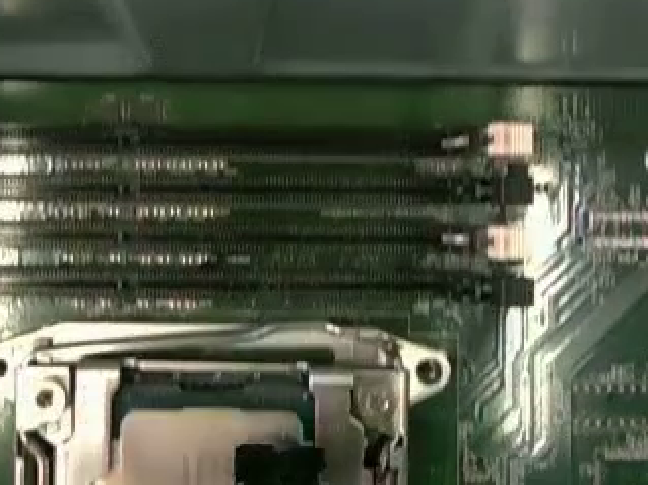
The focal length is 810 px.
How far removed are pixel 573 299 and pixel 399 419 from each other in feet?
0.154

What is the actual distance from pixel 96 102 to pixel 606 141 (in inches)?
4.42

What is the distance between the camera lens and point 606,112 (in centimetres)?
18.4

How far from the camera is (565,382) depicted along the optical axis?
18.6 centimetres

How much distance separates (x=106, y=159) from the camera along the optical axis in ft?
0.557

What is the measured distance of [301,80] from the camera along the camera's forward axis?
17.0 cm

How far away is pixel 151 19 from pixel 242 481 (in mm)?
87

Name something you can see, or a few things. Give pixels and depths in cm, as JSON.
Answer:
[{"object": "cpu cover", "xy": [214, 362], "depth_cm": 17.4}]

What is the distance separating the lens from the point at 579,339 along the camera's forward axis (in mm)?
186

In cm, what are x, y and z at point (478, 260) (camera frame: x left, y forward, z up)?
(-3.1, 17.1, -0.3)

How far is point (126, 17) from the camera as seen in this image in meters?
0.124

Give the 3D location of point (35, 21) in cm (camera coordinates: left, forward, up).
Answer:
(4.9, 13.1, 3.8)

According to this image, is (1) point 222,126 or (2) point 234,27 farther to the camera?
(1) point 222,126

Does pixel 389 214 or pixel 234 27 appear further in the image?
pixel 389 214

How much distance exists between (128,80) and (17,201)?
0.036 m

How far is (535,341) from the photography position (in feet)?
0.606

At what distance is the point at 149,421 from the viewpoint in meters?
0.168
